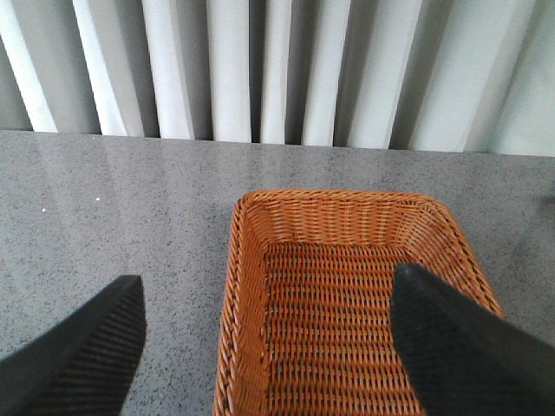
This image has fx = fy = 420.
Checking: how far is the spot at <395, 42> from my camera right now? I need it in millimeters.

Roughly 603 mm from the viewpoint.

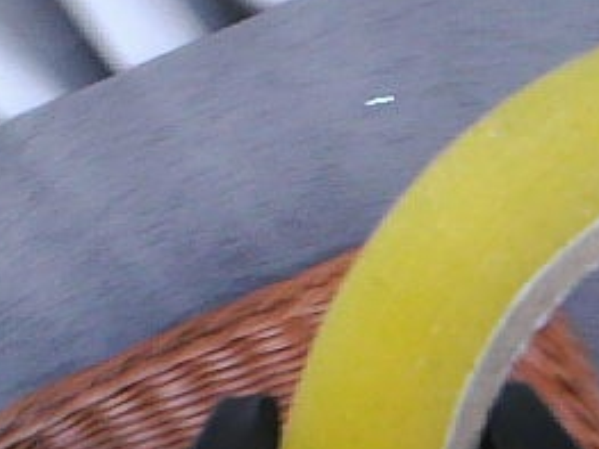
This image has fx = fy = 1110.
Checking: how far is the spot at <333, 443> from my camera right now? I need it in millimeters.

Roughly 98 mm from the viewpoint.

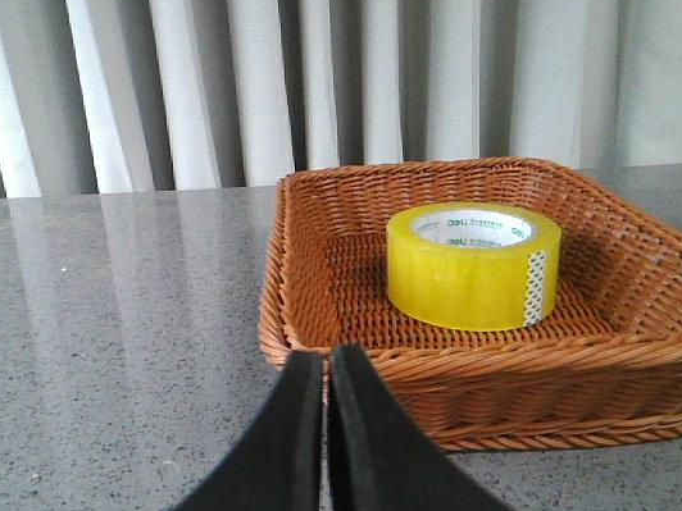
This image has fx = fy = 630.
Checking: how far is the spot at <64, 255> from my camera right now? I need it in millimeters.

Roughly 582 mm from the viewpoint.

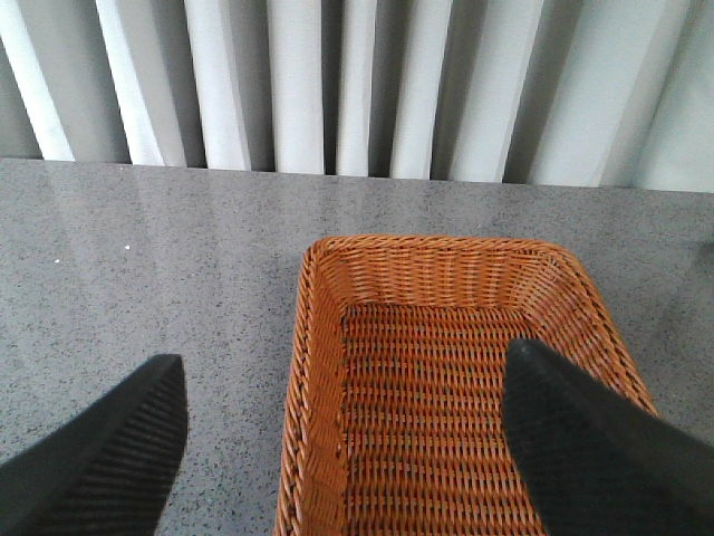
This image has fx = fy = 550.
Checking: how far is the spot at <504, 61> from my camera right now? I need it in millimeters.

Roughly 613 mm from the viewpoint.

